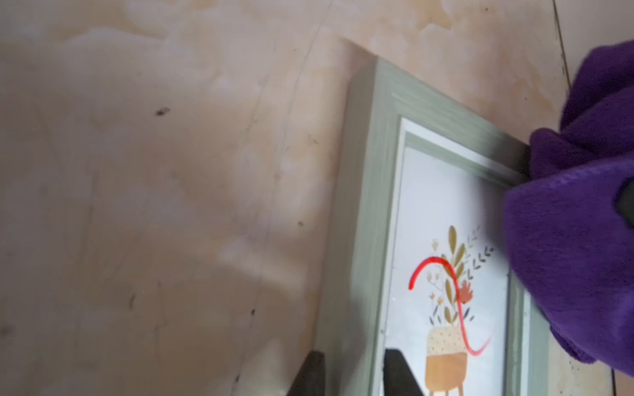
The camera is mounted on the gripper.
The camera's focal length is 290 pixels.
Camera distance of the spot at column 526, row 366?

5.7 inches from the camera.

Give the 3D distance separating the spot at column 115, row 67 and the spot at column 397, row 329.

That's roughly 5.4 inches.

What's the straight distance from the spot at column 526, row 366 over to the spot at column 582, row 386?

Around 4.7 inches.

Depth estimate for the spot at column 367, row 56, please.

5.2 inches.

